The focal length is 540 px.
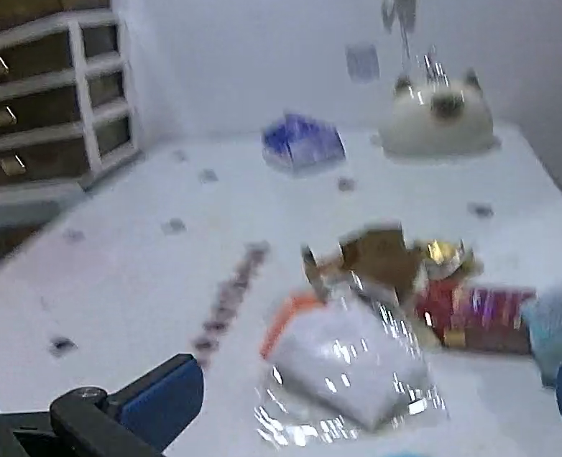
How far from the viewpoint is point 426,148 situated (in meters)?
0.777

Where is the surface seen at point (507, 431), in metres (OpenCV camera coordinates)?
(0.131, 0.122, 0.281)

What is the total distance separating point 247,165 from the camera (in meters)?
0.877

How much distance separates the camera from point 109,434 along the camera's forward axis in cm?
8.5

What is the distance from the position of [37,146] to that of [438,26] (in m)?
0.763

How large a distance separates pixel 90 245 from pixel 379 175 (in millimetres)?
403

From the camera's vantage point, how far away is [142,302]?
0.506m

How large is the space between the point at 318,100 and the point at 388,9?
0.712ft

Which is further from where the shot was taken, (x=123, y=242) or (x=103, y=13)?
(x=103, y=13)

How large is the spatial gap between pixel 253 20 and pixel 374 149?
353mm

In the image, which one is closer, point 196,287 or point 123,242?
point 196,287

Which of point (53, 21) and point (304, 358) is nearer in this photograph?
point (304, 358)

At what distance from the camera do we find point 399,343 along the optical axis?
33.7 centimetres

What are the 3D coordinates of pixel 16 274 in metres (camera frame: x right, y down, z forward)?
(-0.333, 0.054, 0.613)

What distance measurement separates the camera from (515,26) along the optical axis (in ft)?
2.808

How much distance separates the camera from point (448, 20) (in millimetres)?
886

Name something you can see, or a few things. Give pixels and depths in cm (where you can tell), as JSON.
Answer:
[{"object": "red snack wrapper", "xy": [478, 318], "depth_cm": 35.6}, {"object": "white table", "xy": [108, 286], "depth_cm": 54.9}, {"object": "crumpled gold foil wrapper", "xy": [446, 254], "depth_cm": 46.1}, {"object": "crinkled clear plastic bag", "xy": [346, 368]}]

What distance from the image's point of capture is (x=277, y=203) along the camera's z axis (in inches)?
27.45
